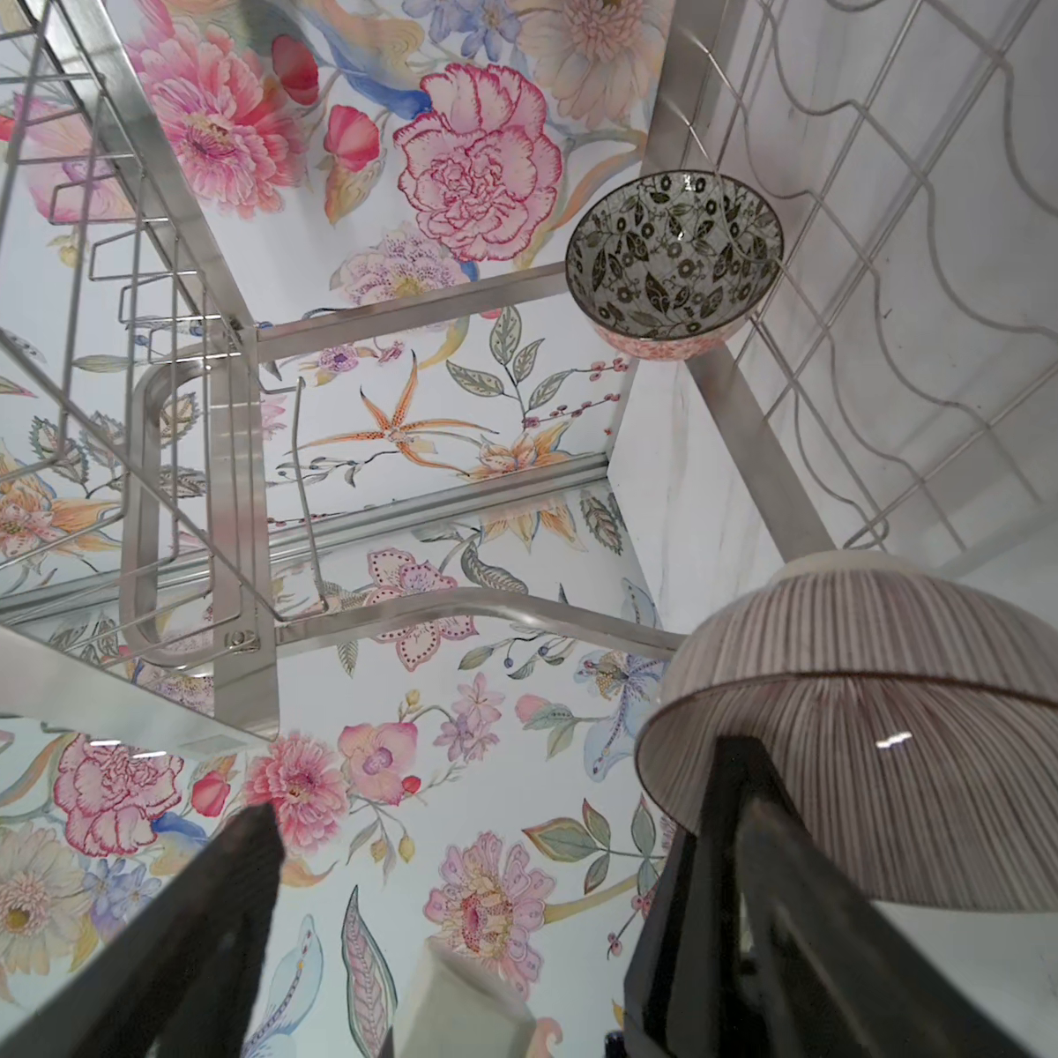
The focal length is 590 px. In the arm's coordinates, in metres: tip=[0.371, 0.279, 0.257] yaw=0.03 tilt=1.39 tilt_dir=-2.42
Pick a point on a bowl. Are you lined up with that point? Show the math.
Bowl: at (673, 258)
Spot straight below the gripper: (1038, 698)
Offset right in the image ≈ -0.263 m
Offset up in the image ≈ -0.171 m (as if seen from straight overhead; perspective puts the point's pixel above the landing spot)
Image right, in the arm's axes = (cos(yaw), sin(yaw)) = (cos(0.03), sin(0.03)) = (1.000, 0.030)
Image up, in the arm's axes = (-sin(yaw), cos(yaw)) = (-0.030, 1.000)
Move = offset right × image right + offset up × image up = -0.263 × (1.000, 0.030) + (-0.171) × (-0.030, 1.000) = (-0.258, -0.179) m
New position = tip + move = (0.371, 0.279) + (-0.258, -0.179) = (0.113, 0.100) m
Distance to move = √((-0.258)² + (-0.179)²) = 0.314 m
Lined up (within 0.02 m)? 0.314 ≥ 0.02, so no
